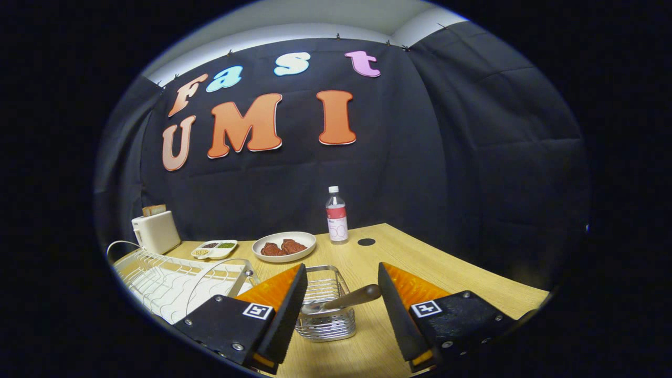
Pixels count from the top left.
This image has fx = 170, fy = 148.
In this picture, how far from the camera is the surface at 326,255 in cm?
The image puts the surface at 326,255 at a depth of 41.7 cm.

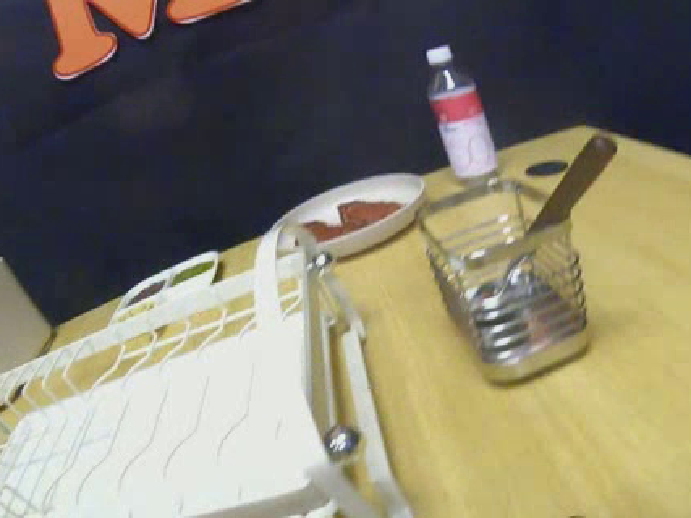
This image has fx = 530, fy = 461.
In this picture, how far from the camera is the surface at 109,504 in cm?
The image puts the surface at 109,504 at a depth of 30.4 cm.

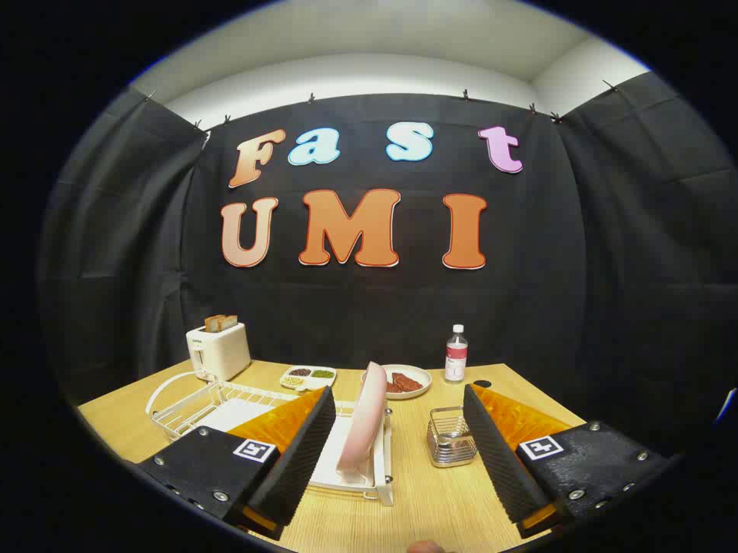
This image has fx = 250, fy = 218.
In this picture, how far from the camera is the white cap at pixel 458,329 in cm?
The image puts the white cap at pixel 458,329 at a depth of 63.2 cm.

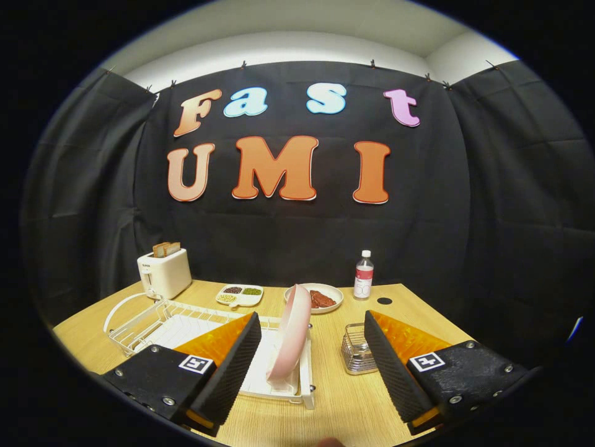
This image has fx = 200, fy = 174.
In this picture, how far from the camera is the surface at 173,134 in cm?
The image puts the surface at 173,134 at a depth of 83.4 cm.

